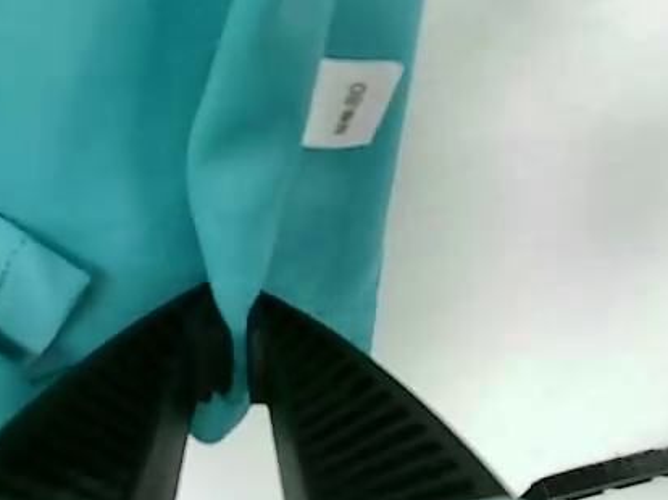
Judging from the image, how far is point (150, 86) from point (123, 273) in cm?
4.0 cm.

What's the distance to point (586, 252) from the camera position in cm?
16.7 cm.

depth from camera for point (278, 118)
I need it in cm.
12.5 cm.

Please report the distance between the lens and point (123, 273). I need it in cm.
14.2 cm.

I'd like the distance from the camera to point (150, 86). I need it in cm.
12.2 cm.

Looking at this photo, what's the depth of point (468, 326) in cm?
17.6 cm.

Compute the depth of point (325, 142) in camera coordinates. I need it in cm.
13.0 cm.

